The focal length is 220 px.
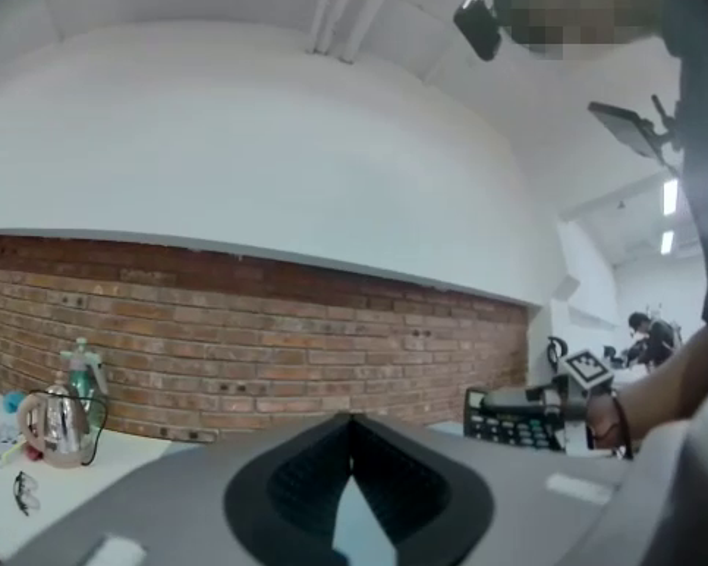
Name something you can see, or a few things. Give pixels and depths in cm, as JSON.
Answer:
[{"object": "calculator", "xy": [516, 421], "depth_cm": 23.0}]

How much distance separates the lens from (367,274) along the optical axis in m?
0.938

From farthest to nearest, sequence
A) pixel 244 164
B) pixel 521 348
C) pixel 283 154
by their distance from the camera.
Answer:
pixel 521 348
pixel 283 154
pixel 244 164

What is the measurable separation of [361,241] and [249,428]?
30.16 inches

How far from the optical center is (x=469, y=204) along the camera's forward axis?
1.153m

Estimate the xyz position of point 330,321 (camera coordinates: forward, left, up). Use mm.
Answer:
(825, 89, -146)

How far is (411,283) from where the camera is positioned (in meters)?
1.024

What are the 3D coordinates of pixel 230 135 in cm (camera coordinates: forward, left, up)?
(69.0, 44.3, 55.4)

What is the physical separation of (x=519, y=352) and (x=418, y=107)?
1.772m

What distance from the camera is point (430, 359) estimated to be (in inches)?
38.42

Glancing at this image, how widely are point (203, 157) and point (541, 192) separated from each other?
226.8 centimetres

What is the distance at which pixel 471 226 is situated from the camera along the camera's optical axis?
1.103 meters

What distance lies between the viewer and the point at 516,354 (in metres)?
1.305

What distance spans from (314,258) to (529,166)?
85.04 inches

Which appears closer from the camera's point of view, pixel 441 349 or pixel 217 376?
pixel 217 376

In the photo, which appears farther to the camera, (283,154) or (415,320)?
(415,320)

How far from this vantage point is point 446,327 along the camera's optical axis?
106.0 cm

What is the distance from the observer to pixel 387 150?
98.1 cm
